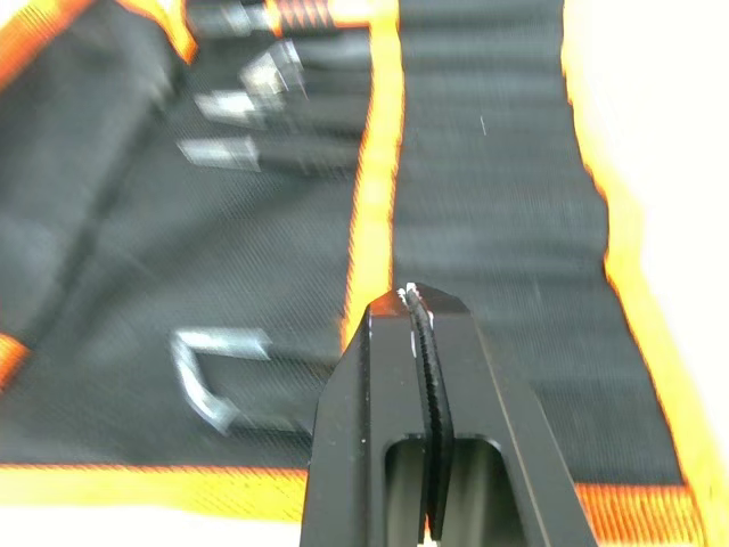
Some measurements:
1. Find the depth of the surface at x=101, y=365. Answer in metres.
0.111 m, roughly.
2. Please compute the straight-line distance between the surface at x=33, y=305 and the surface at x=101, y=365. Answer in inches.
About 1.3 in apart.
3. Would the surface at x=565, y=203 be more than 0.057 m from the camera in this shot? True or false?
True
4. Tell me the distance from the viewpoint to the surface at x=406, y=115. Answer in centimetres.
15.7 cm.
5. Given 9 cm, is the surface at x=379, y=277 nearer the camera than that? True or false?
False
